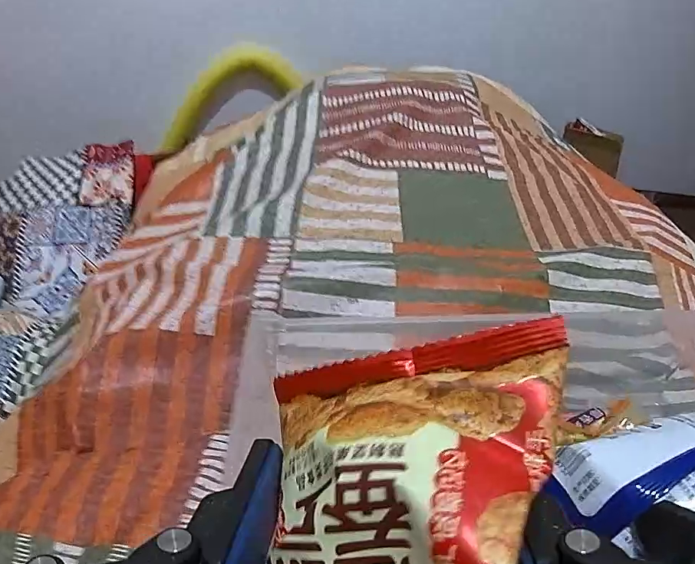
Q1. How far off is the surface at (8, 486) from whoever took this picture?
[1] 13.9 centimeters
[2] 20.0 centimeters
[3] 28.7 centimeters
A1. 2

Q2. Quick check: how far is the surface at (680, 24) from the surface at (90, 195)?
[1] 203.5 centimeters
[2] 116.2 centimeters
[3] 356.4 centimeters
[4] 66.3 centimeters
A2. 1

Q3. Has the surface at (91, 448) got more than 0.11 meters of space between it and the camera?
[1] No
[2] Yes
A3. 2

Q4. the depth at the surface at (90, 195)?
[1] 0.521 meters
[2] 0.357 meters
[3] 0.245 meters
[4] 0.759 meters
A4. 4

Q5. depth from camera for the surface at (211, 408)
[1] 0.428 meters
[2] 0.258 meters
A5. 2

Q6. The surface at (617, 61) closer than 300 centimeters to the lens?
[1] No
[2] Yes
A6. 2

